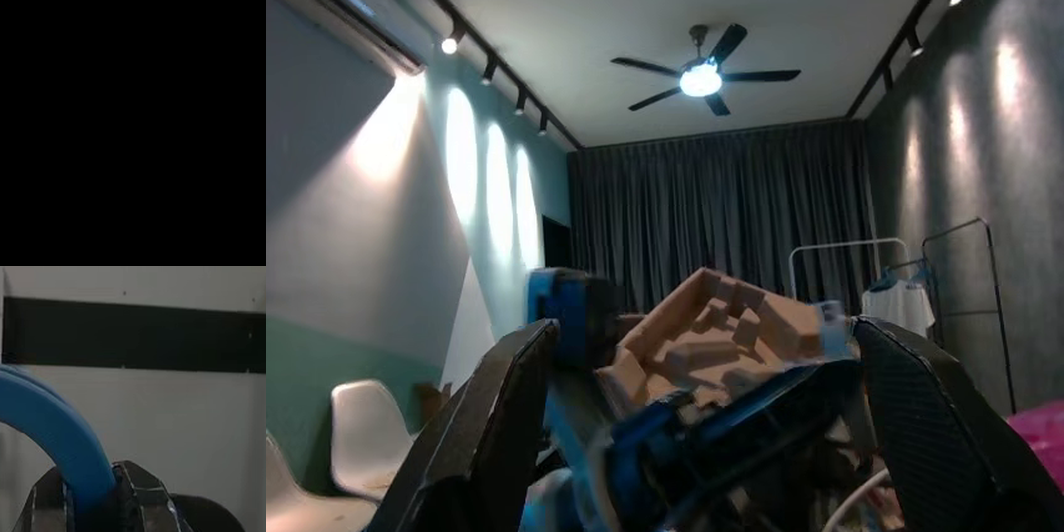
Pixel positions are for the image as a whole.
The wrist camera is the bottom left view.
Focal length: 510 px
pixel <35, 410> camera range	8.9 centimeters
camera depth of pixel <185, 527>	8.2 centimeters
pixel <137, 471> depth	9.7 centimeters
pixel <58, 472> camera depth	10.0 centimeters
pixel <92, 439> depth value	9.2 centimeters
